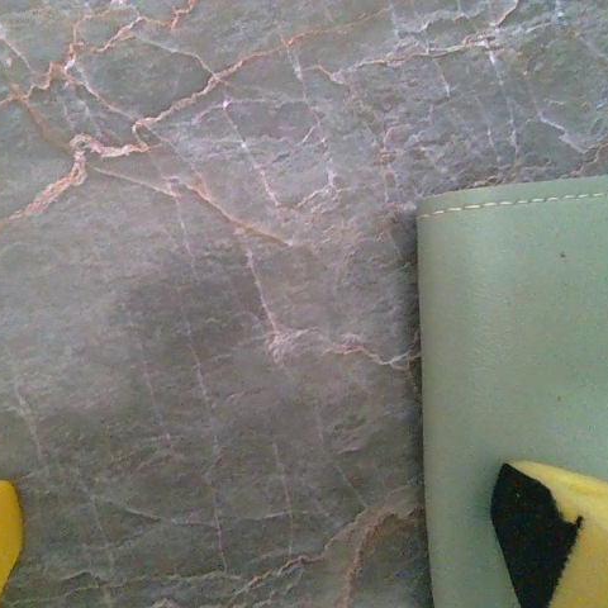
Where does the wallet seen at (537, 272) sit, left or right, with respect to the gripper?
right

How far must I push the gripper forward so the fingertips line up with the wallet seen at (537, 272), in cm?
1.5

